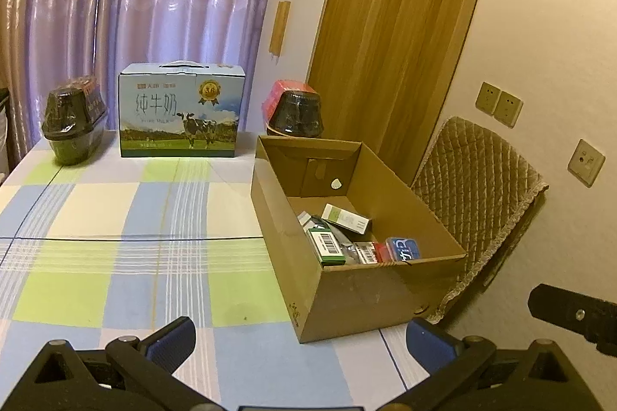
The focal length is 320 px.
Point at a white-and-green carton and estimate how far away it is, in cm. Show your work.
Position in the image: (347, 218)
Opposite edges: (323, 211), (367, 227)
Apparent size = sqrt((367 - 323)^2 + (227 - 211)^2) = 47 px
Physical size: about 7.3 cm
Depth = focal length * physical size / apparent size = 320 * 7.3 / 47 = 49.7 cm
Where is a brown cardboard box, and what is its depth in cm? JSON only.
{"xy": [364, 295], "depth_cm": 36.0}
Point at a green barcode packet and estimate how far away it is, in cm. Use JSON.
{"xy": [327, 245], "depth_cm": 36.0}
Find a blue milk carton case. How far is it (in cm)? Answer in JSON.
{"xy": [180, 111], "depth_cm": 62.6}
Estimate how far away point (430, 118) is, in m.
1.014
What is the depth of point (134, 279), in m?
0.414
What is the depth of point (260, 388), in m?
0.335
